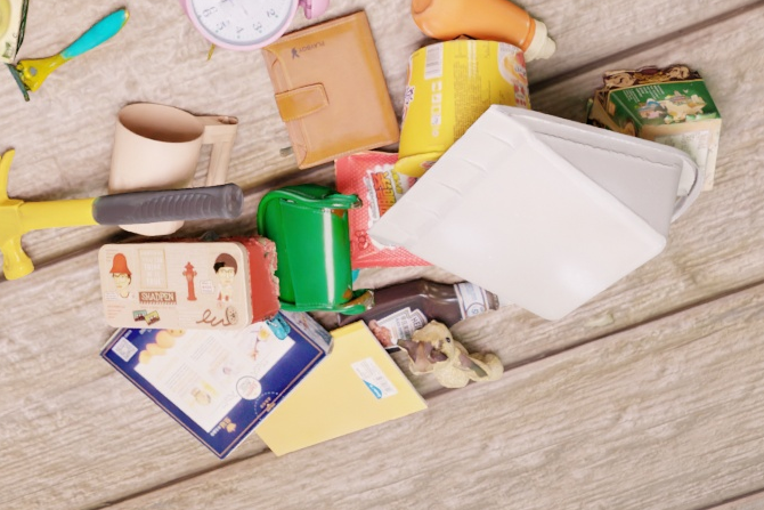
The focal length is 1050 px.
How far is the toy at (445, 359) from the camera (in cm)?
115.0
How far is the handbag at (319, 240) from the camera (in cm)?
104.3
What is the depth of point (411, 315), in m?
1.13
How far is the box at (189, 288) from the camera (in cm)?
103.2
